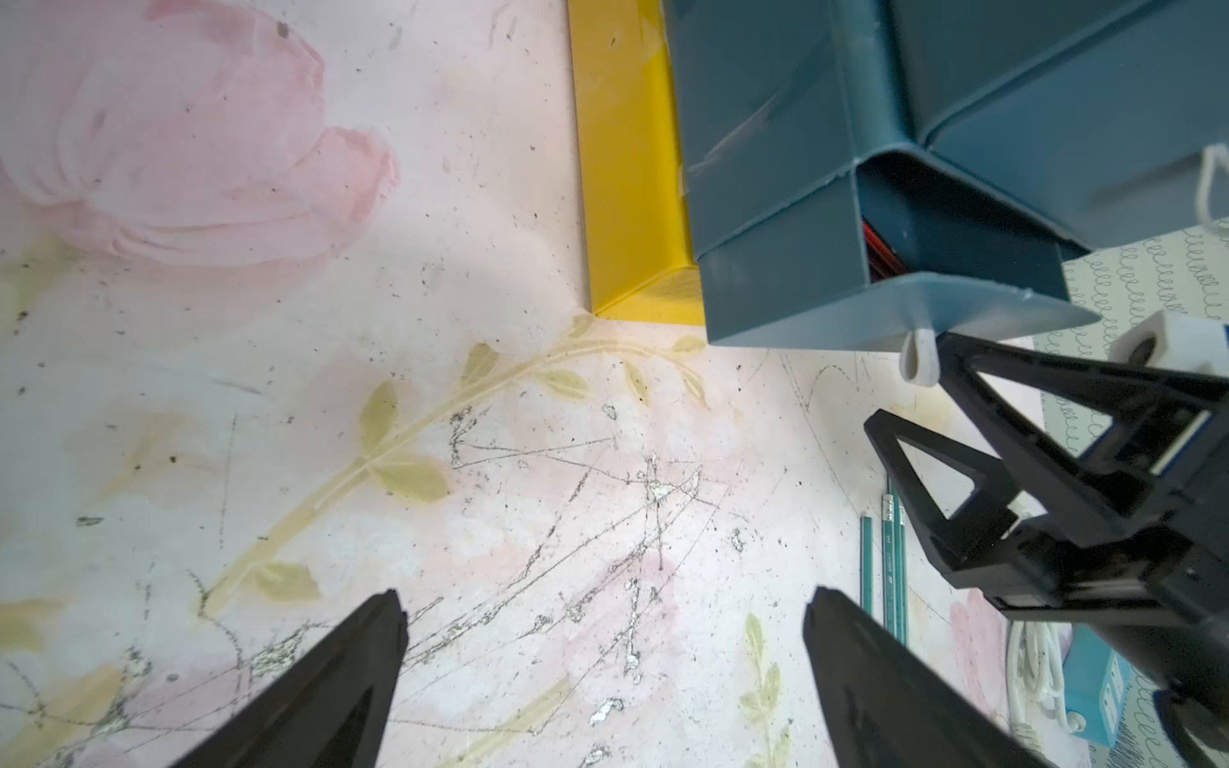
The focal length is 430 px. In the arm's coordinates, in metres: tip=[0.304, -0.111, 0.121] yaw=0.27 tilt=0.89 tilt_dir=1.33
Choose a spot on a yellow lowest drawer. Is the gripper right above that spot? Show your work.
Yellow lowest drawer: pixel (642, 265)
Spot straight below the gripper: (478, 563)
Offset right in the picture ≈ 0.047 m
Offset up in the picture ≈ 0.116 m
Picture right, in the arm's axes = (cos(yaw), sin(yaw)) = (cos(0.27), sin(0.27)) = (0.964, 0.267)
Picture up, in the arm's axes = (-sin(yaw), cos(yaw)) = (-0.267, 0.964)
Move = offset right × picture right + offset up × picture up = 0.047 × (0.964, 0.267) + 0.116 × (-0.267, 0.964) = (0.014, 0.124) m
Goal = tip + move = (0.304, -0.111) + (0.014, 0.124) = (0.318, 0.013) m
Distance to move = √(0.014² + 0.124²) = 0.125 m
Lined up (within 0.02 m)? 0.125 ≥ 0.02, so no
